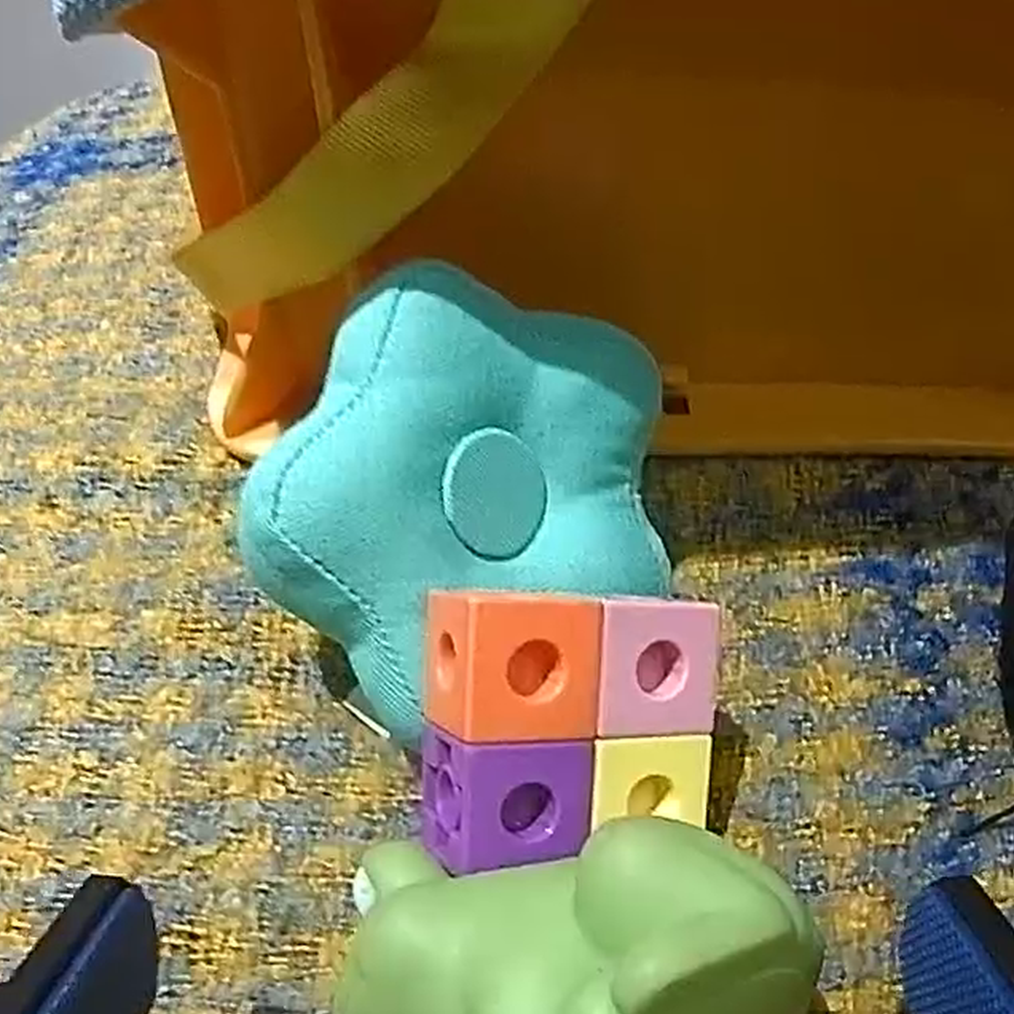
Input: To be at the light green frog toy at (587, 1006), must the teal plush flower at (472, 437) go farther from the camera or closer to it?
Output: Closer.
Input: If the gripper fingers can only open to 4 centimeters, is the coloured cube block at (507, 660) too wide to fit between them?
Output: No.
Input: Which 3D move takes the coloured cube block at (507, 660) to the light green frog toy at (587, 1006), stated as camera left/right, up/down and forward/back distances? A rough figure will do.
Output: 1 centimeter to the right, 3 centimeters down, 4 centimeters back.
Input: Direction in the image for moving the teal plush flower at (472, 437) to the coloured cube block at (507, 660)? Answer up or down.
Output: Down.
